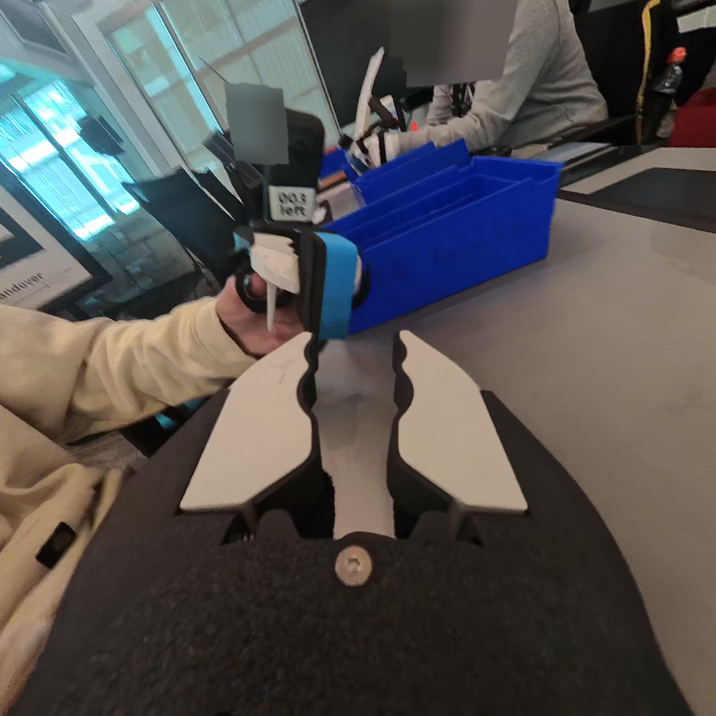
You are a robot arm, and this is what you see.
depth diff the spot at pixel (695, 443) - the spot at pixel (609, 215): -216 mm.
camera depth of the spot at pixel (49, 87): 3292 mm.
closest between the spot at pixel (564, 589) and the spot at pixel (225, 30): The spot at pixel (564, 589).
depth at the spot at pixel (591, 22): 937 mm.
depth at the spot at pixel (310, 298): 159 mm.
